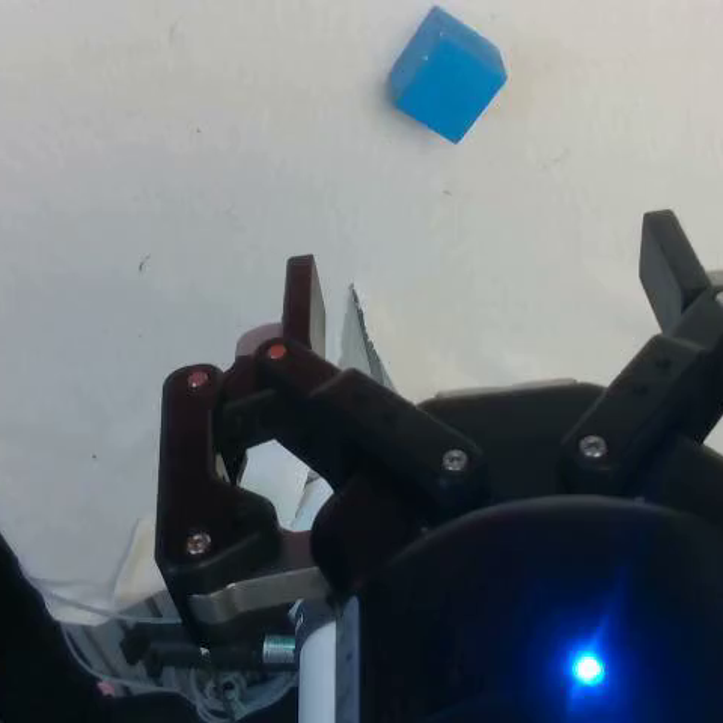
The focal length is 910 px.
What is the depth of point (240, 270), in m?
0.677
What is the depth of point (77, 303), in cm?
69.4
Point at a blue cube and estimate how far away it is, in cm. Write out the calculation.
Pixel: (446, 73)
Edge pixels: (417, 120), (477, 32)
Span in the image = sqrt((477 - 417)^2 + (120 - 32)^2) = 107 px
True span: about 6.2 cm
Distance = focal length * true span / span in the image = 910 * 6.2 / 107 = 52.7 cm
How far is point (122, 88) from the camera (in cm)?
58.4
